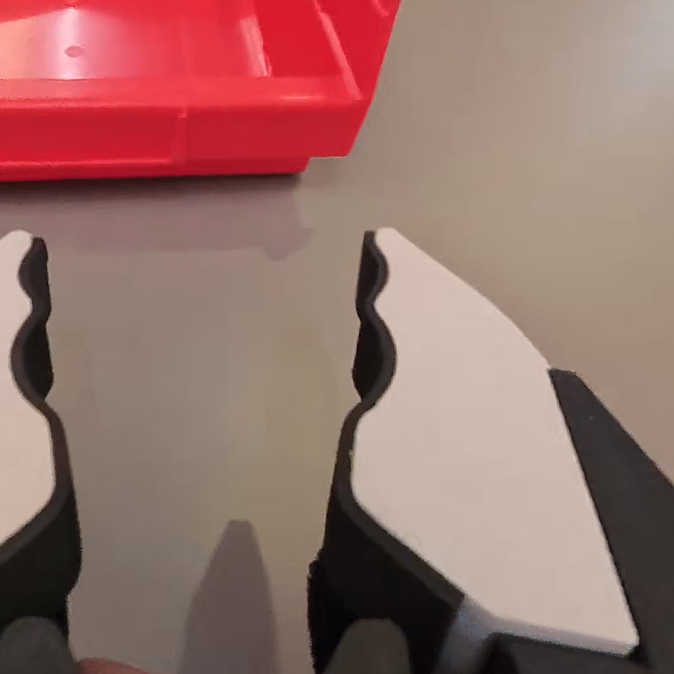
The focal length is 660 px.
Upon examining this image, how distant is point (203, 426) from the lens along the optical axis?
7.79 inches

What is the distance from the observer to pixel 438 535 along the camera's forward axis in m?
0.073

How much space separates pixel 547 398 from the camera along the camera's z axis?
0.093 metres

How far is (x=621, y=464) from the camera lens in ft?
0.279

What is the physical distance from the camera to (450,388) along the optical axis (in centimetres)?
9.2

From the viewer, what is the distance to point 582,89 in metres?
0.342
